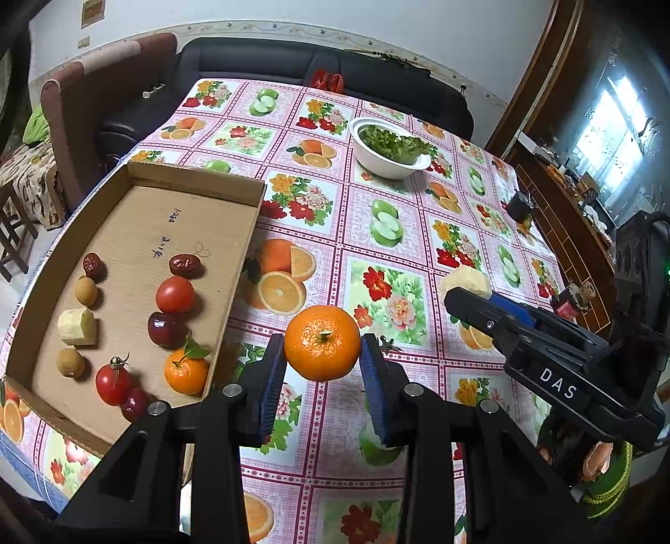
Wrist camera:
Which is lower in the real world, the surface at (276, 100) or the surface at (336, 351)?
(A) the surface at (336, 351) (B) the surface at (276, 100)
B

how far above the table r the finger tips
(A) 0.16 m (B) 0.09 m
B

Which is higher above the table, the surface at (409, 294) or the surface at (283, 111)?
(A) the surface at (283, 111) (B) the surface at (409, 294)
A

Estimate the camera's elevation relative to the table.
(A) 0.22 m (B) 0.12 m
A

